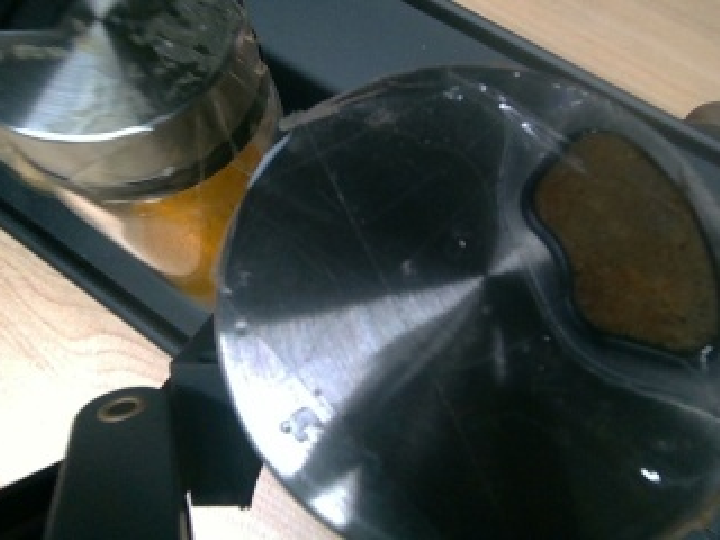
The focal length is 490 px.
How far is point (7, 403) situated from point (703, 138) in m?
0.326

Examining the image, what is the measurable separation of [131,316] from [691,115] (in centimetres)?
27.9

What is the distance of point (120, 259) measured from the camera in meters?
0.210

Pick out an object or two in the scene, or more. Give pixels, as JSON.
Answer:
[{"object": "shiny metal lid", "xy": [489, 304]}]

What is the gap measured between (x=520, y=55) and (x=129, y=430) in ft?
0.826

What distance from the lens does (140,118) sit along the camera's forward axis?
10.0 centimetres

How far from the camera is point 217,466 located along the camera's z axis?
77mm

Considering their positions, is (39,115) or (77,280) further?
(77,280)

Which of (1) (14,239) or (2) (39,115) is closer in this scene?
(2) (39,115)

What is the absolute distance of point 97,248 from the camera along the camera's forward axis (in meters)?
0.212

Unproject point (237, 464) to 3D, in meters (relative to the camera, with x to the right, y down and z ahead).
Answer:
(-0.019, 0.030, 0.077)

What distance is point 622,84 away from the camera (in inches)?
9.52

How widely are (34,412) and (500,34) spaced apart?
274mm

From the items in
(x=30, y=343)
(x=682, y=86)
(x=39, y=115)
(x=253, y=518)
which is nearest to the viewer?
(x=39, y=115)

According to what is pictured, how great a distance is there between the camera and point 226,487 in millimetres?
77

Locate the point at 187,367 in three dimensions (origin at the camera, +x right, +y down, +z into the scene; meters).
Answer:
(-0.027, 0.015, 0.078)

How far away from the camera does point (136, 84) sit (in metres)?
0.101

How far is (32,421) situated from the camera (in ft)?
0.640
